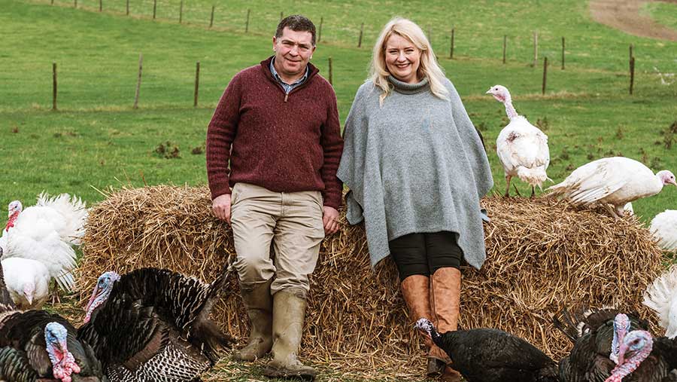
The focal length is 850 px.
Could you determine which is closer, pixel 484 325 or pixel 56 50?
pixel 484 325

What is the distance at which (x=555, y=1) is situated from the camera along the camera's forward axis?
5362 centimetres

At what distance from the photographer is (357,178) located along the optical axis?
671 cm

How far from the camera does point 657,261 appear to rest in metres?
7.34

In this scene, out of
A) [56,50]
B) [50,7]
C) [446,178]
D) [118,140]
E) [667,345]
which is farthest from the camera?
[50,7]

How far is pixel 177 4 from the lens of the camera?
1953 inches

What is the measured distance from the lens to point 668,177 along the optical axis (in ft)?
29.2

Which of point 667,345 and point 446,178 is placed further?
point 446,178

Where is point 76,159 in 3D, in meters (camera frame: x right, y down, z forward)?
(-5.09, -0.61, 16.55)

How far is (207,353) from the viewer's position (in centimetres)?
584

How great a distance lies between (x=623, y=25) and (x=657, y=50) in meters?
8.00

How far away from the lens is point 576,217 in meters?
7.30

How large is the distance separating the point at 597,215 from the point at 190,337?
12.3 feet

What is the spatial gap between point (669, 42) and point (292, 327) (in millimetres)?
40941

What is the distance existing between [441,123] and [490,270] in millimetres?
1232

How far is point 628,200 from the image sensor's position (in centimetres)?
778

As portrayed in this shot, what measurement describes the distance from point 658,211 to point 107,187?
8442 mm

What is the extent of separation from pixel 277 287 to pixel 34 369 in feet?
6.40

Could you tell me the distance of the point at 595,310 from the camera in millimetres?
6395

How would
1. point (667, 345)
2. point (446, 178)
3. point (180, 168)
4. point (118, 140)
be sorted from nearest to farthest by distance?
point (667, 345) < point (446, 178) < point (180, 168) < point (118, 140)

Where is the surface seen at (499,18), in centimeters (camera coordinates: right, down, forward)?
(924, -991, 4903)

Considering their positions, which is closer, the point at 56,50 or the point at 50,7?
the point at 56,50

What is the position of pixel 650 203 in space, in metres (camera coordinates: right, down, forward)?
(4.76, 0.18, 13.02)
